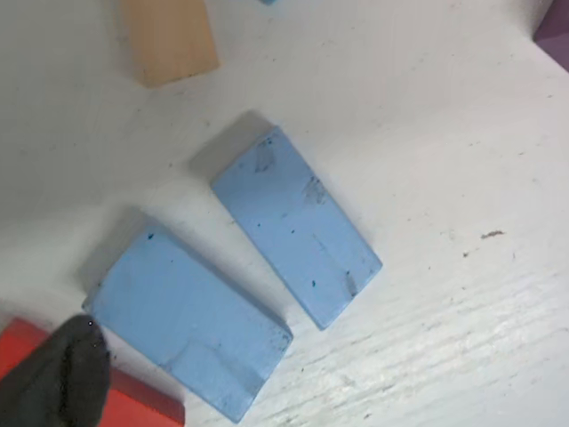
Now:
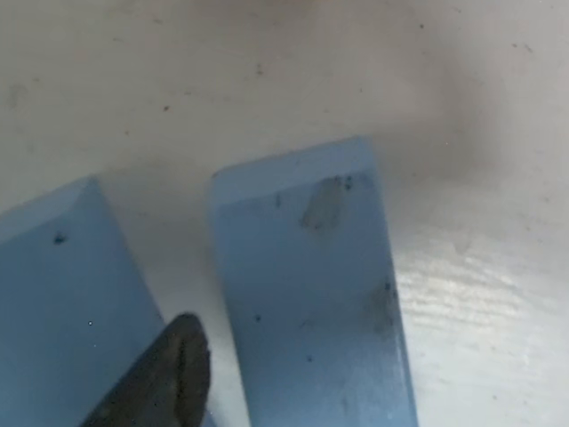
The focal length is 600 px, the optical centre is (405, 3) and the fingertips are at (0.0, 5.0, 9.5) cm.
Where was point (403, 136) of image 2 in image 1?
[291, 117]
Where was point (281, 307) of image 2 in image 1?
[267, 214]
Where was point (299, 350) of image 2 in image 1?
[286, 230]
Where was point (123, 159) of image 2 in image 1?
[162, 200]
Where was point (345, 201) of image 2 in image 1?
[272, 150]
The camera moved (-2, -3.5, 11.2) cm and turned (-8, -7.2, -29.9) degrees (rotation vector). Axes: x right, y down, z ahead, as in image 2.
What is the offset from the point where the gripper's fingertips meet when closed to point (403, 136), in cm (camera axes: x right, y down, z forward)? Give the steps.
In image 1: (291, 117)
Lens distortion: small
With the camera's turn undone = (291, 117) rotated by (8, 7.2, 29.9) degrees = (346, -16)
Parallax in y = -16 - 136 = -152 px
Pixels from centre = -16 - 3 = -19 px
Depth = (focal length × move down - pixels from centre × move ahead) / parallax = (600 × (-3.5) - (-19) × 11.2) / (-152) = (-2100 - (-212.8)) / (-152) = -1887.2 / (-152) = 12.4 cm
Right of the camera ≈ 0.0 cm
Down from the camera ≈ 2.6 cm
Offset = (right, down, depth) - fingertips = (0.0, 2.6, 12.4) - (0.0, 5.0, 9.5) = (0.0, -2.4, 2.9) cm
Is that point where the fingertips would close? no
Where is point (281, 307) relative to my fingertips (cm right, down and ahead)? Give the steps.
In image 1: (267, 214)
Lens distortion: small
With the camera's turn undone = (267, 214) rotated by (8, 7.2, 29.9) degrees = (284, 51)
Parallax in y = 51 - 307 = -256 px
Pixels from centre = 51 - 3 = 48 px
Depth = (focal length × move down - pixels from centre × move ahead) / parallax = (600 × (-3.5) - 48 × 11.2) / (-256) = (-2100 - 537.6) / (-256) = -2637.6 / (-256) = 10.3 cm
Right of the camera ≈ -2.1 cm
Down from the camera ≈ 4.9 cm
Offset = (right, down, depth) - fingertips = (-2.1, 4.9, 10.3) - (0.0, 5.0, 9.5) = (-2.1, -0.1, 0.8) cm
Is that point where the fingertips would close? maybe
